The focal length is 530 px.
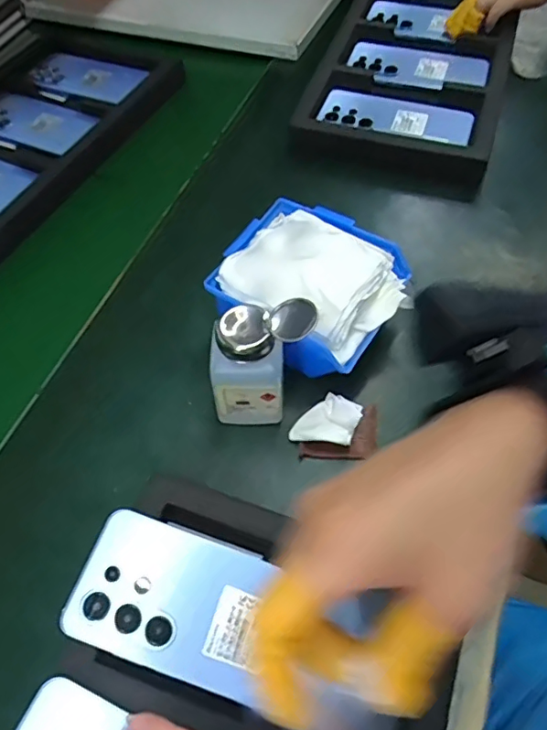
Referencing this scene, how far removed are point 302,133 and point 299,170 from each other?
41 millimetres

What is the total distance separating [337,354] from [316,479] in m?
0.099

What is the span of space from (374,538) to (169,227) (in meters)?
0.459

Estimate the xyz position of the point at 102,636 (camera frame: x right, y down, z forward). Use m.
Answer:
(-0.100, 0.159, 0.313)

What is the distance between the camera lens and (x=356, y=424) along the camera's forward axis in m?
0.409

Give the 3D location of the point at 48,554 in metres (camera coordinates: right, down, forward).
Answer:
(-0.159, 0.134, 0.377)

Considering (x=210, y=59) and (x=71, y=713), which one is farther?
(x=210, y=59)

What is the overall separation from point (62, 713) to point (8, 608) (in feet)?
0.317

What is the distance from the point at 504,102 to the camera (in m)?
0.645

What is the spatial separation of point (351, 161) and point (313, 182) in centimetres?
4.9

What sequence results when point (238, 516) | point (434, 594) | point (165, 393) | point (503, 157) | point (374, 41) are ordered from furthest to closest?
point (374, 41), point (503, 157), point (165, 393), point (238, 516), point (434, 594)

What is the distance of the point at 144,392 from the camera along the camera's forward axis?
1.471 ft

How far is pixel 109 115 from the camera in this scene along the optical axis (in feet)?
2.191

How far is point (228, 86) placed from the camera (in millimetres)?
721

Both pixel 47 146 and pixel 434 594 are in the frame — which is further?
pixel 47 146

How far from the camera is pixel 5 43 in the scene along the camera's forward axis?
0.835 m

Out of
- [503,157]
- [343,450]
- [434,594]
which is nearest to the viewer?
[434,594]

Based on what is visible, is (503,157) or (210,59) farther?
(210,59)

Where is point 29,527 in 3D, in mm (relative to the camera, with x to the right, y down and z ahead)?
(-176, 117, 385)

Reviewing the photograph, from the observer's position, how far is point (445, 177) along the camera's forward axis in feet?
1.910

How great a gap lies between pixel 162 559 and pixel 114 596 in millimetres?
34

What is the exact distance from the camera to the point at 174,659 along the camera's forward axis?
31.3 cm

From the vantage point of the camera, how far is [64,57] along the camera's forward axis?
29.97 inches
